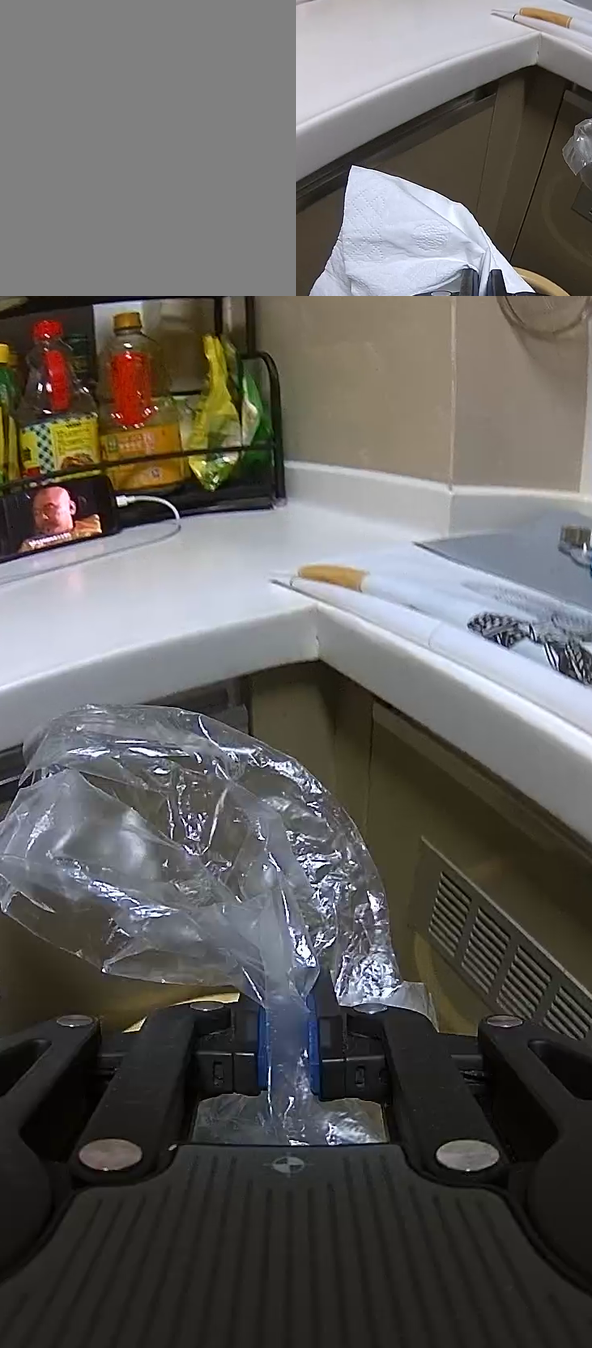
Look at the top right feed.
The distance separating the paper towel at (404, 235) and the surface at (563, 286) is roughly 480 mm.
Measured point to point, the surface at (304, 122) and the surface at (400, 273) are 124 mm apart.
Depth comparison of the surface at (563, 286) and the paper towel at (404, 235): the farther is the surface at (563, 286).
The estimated distance from the surface at (412, 64) to the surface at (527, 134) is 236 mm.
The z-distance from the camera to the surface at (527, 134) is 479 mm.
